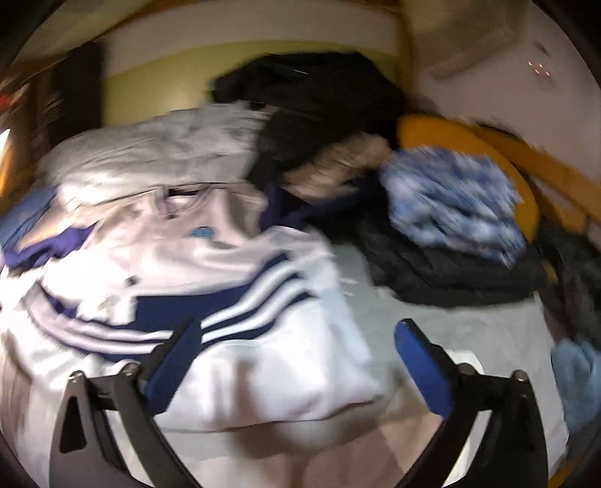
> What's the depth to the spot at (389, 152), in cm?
approx. 63.6 cm
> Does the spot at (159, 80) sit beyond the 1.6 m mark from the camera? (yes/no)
no
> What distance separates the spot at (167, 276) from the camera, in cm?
approx. 28.3 cm
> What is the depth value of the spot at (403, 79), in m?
approx. 0.774 m
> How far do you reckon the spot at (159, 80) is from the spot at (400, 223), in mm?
approx. 1149 mm
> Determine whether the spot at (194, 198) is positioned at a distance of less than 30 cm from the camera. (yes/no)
no
